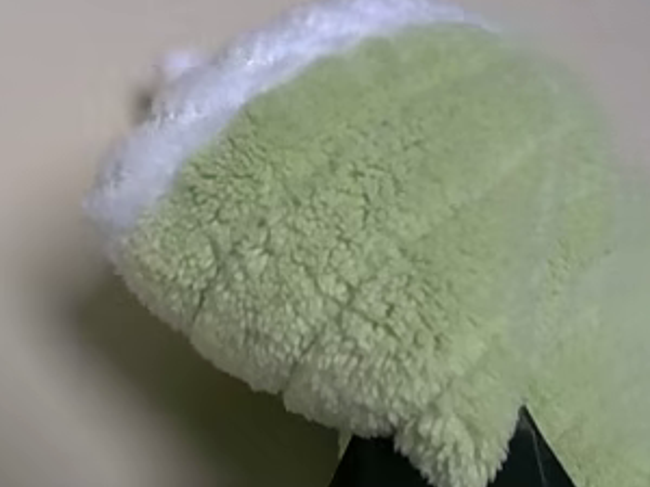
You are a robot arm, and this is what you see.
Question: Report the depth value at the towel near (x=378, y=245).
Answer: It's 10.3 cm away.

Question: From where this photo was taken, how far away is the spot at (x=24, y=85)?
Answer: 17.8 cm, roughly.

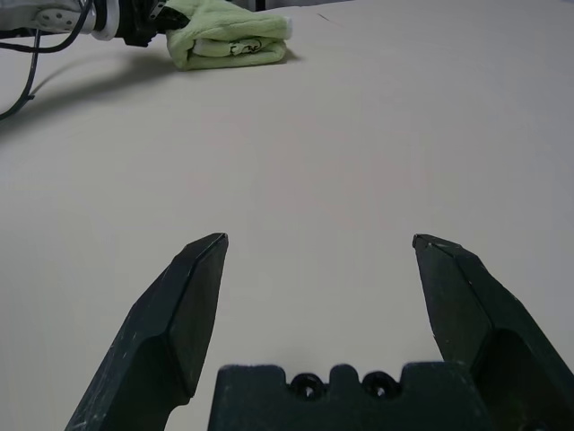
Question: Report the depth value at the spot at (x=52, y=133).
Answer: It's 32.3 cm away.

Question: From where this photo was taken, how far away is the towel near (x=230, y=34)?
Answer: 43.9 cm, roughly.

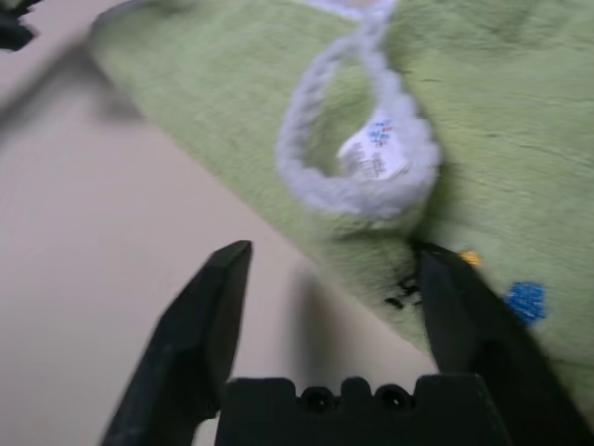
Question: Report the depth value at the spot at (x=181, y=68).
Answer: It's 24.8 cm away.

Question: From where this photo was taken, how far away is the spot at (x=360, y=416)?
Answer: 5.7 cm, roughly.

